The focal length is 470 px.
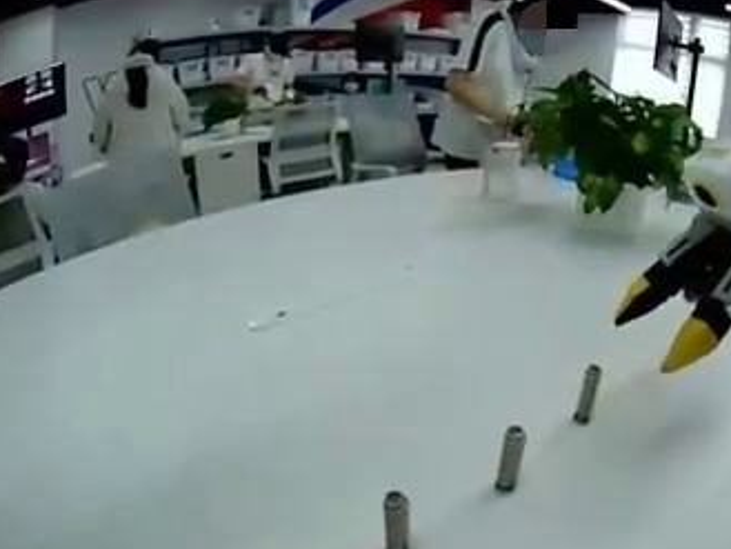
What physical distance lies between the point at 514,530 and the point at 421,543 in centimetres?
6.6

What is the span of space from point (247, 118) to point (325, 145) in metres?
0.859

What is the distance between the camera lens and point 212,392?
44.9cm

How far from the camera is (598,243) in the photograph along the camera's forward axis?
2.721 feet

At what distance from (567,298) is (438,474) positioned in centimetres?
37.5

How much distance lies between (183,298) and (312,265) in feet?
0.678

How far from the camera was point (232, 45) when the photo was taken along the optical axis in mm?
5055

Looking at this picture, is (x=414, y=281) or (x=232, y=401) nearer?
(x=232, y=401)

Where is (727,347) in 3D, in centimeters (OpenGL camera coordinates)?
(46.3, -7.5, -47.1)

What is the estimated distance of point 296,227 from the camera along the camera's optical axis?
0.936 meters

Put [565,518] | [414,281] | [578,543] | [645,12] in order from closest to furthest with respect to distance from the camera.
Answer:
[578,543] < [565,518] < [414,281] < [645,12]

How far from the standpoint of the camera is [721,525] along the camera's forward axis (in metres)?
0.238

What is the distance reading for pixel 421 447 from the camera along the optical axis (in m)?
0.359

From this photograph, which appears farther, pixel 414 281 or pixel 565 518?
pixel 414 281

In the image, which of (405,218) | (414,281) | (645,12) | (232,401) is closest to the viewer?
(232,401)

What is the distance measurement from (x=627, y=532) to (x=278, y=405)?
318 mm

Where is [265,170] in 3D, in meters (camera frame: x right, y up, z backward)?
(-0.687, 0.713, -3.087)

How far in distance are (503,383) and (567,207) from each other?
2.564 feet

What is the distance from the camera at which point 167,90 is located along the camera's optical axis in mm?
2276

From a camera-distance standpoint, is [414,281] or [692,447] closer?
[692,447]

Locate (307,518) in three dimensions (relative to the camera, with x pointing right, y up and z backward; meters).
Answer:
(-0.048, -0.168, -0.300)

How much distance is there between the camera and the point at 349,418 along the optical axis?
399mm

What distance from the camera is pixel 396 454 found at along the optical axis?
13.94 inches
